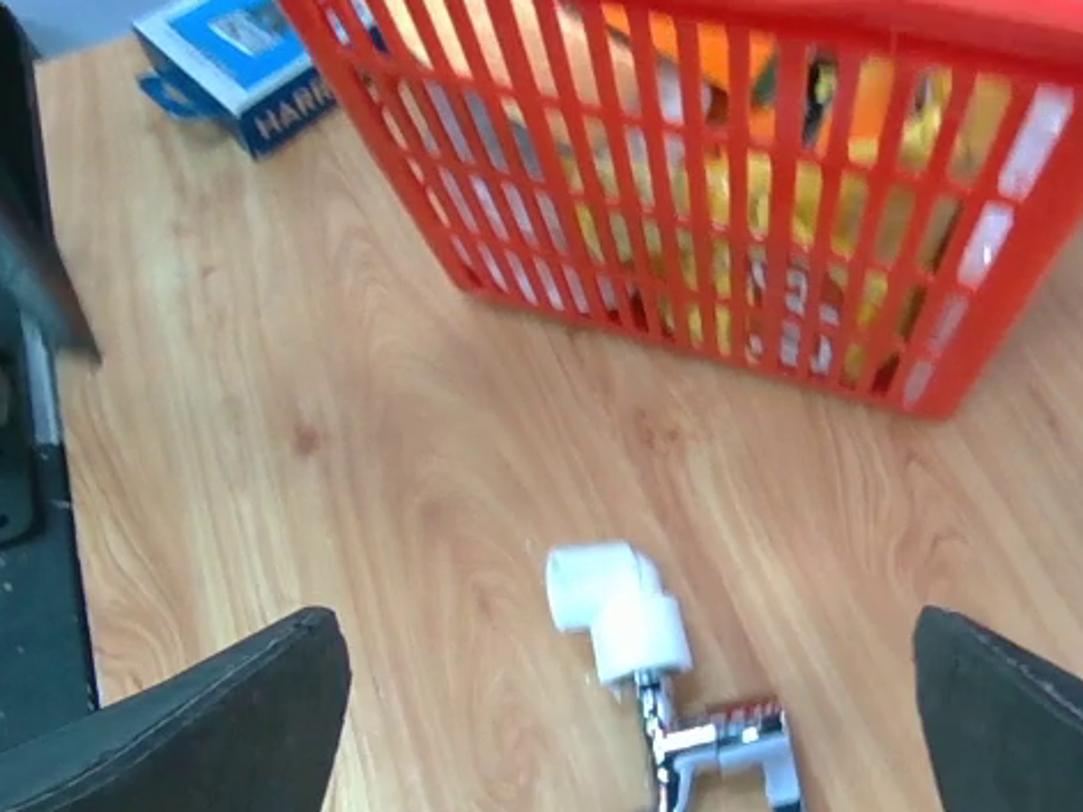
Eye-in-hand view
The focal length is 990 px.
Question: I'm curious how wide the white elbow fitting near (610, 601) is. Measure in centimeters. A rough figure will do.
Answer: About 5 cm across.

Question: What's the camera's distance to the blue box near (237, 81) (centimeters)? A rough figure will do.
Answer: Roughly 55 cm from the viewpoint.

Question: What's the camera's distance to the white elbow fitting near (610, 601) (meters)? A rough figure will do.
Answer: 0.39 m.

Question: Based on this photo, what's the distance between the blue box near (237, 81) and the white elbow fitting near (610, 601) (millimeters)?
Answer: roughly 383 mm

